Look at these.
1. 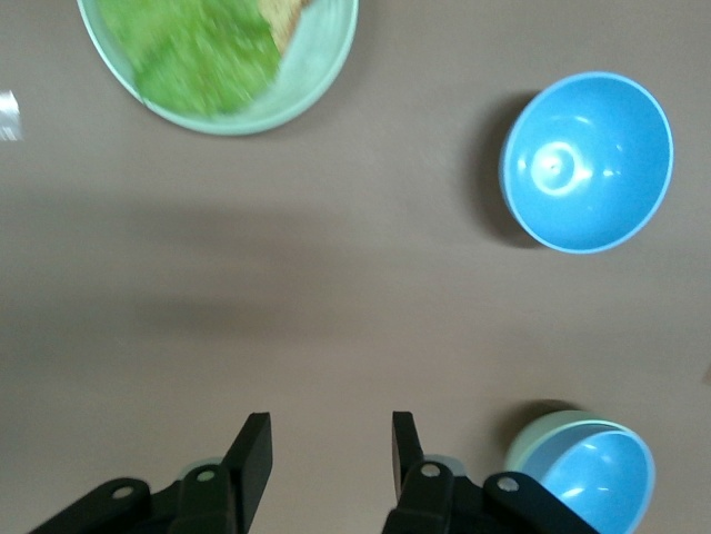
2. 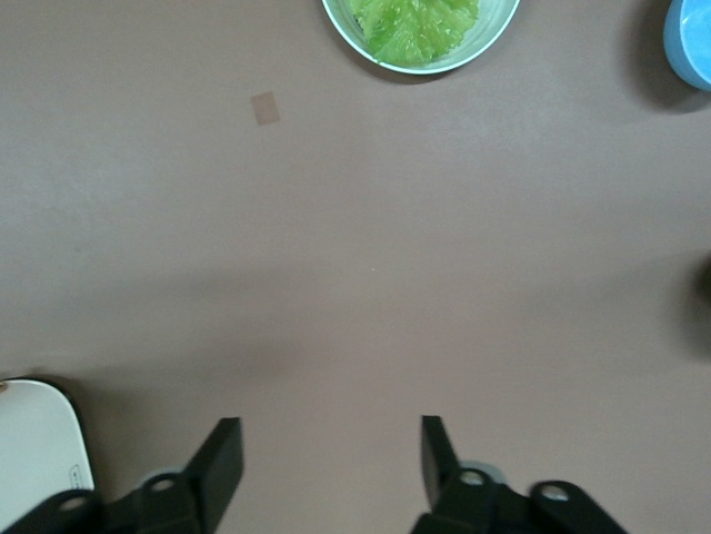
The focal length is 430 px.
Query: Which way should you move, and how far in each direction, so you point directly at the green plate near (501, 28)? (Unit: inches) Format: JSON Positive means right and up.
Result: {"right_in": 5.7, "up_in": 10.6}
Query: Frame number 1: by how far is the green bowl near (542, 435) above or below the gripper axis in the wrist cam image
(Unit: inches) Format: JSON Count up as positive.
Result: {"up_in": -4.1}
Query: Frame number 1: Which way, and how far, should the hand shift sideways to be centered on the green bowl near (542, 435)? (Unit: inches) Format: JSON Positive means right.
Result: {"right_in": 6.9}
